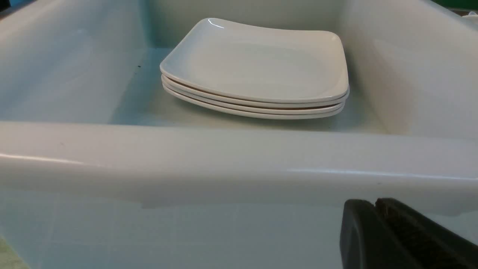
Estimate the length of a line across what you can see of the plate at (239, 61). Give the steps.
Real size ≈ 23.0 cm
Edges: (171, 52), (347, 72)
Size in the image = sqrt((347 - 171)^2 + (72 - 52)^2) = 177 px
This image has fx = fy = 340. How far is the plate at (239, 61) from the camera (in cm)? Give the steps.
Depth = focal length * real size / size in the image = 340 * 23.0 / 177 = 44.2 cm
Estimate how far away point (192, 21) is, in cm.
56.6
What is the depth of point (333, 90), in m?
0.387
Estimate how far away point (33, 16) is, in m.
0.271
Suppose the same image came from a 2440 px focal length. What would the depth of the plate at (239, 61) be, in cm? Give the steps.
Depth = focal length * real size / size in the image = 2440 * 23.0 / 177 = 317.1 cm
